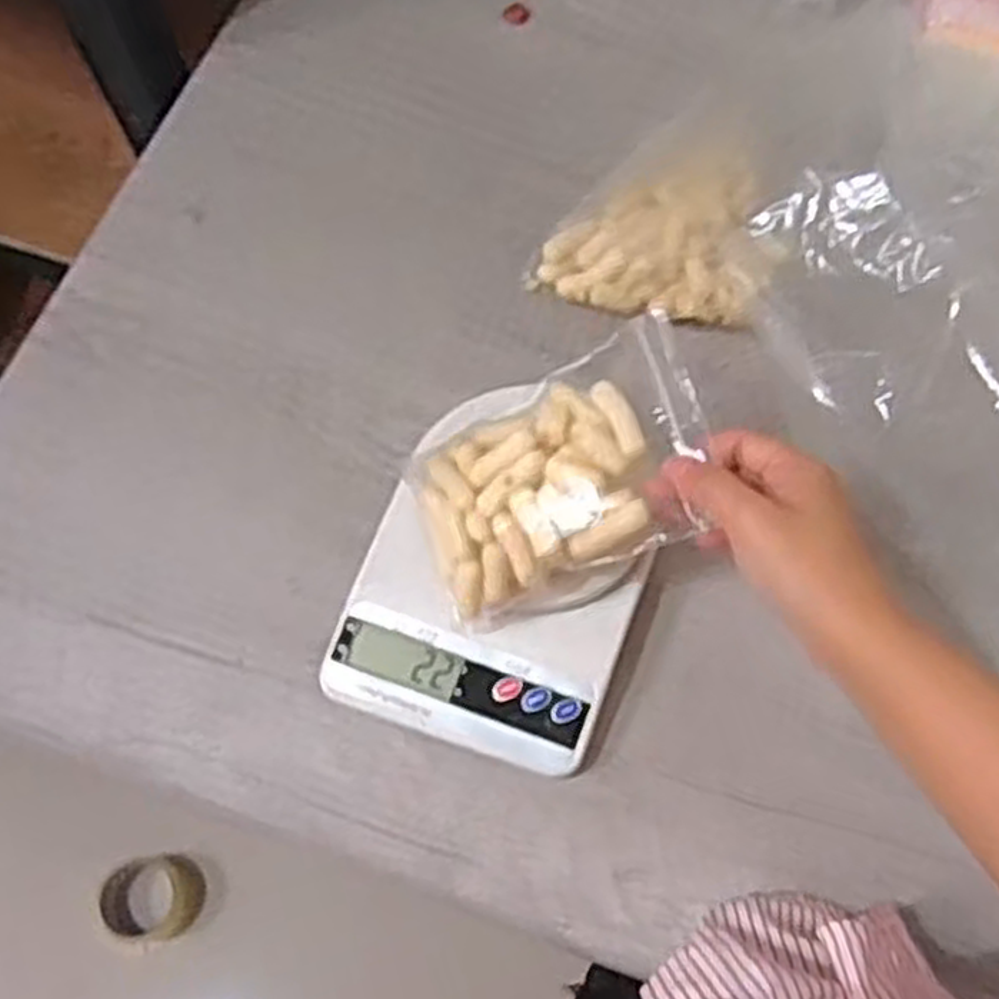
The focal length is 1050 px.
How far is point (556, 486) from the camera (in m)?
0.448
